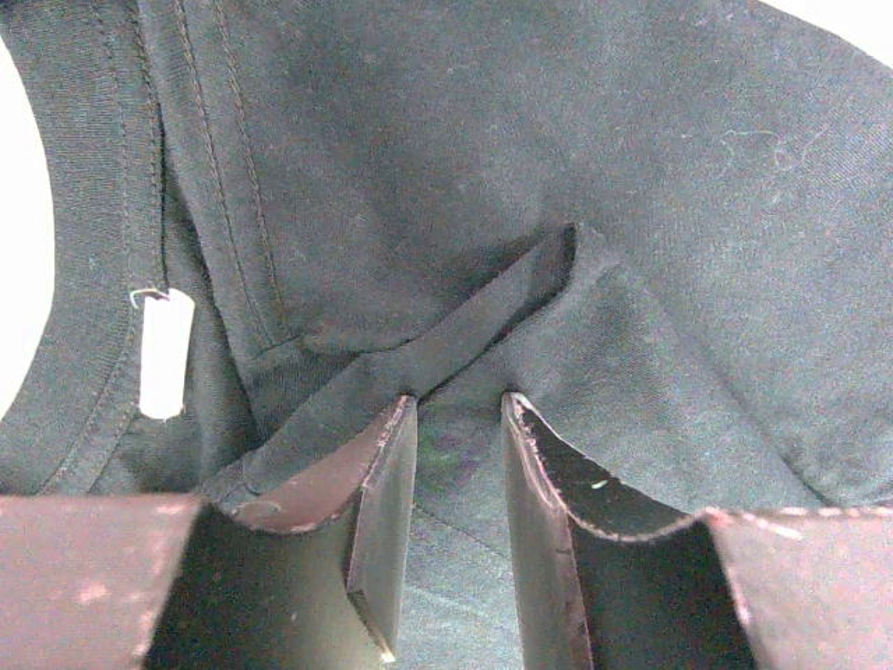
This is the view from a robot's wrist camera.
Can the hand, opened 23 millimetres, get around the small white neck label at (165, 321)?
1: Yes
2: No
1
I want to know how far the black cloth is from the camera.
1: 134 millimetres
2: 200 millimetres
1
Depth reading at the small white neck label at (165, 321)?
1: 130 millimetres
2: 21 millimetres
3: 39 millimetres
4: 71 millimetres
1
